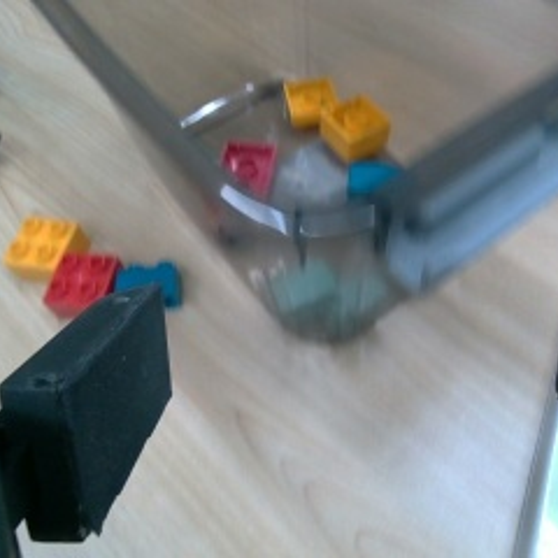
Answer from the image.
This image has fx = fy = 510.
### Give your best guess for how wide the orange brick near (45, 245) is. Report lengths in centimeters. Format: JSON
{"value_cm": 4}

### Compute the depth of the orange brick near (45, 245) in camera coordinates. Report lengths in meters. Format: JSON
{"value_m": 0.27}

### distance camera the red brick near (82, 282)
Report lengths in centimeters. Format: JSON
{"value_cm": 26}

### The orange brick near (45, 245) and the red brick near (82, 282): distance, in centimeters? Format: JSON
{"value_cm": 4}

